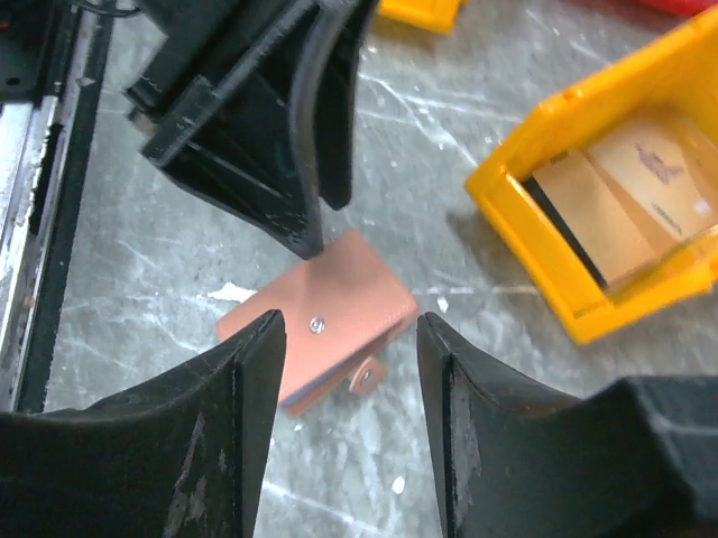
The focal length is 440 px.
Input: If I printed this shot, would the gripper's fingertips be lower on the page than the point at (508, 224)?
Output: yes
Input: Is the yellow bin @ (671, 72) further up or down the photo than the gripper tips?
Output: up
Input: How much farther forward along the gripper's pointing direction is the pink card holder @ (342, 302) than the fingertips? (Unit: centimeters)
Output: 5.9 cm
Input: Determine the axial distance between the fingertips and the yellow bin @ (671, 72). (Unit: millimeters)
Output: 181 mm
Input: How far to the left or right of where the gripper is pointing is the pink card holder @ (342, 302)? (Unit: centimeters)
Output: left by 1.1 cm
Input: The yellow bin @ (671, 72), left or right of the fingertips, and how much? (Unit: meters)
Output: right by 0.190 m
